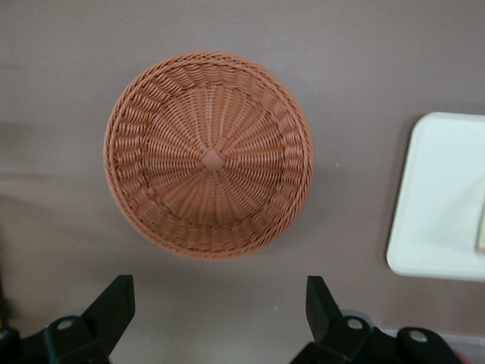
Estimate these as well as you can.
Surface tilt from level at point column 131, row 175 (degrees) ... 59
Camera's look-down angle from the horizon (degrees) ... 77
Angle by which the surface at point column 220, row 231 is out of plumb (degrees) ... 35
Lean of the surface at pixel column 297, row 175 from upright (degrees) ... 28
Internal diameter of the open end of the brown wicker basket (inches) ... 11
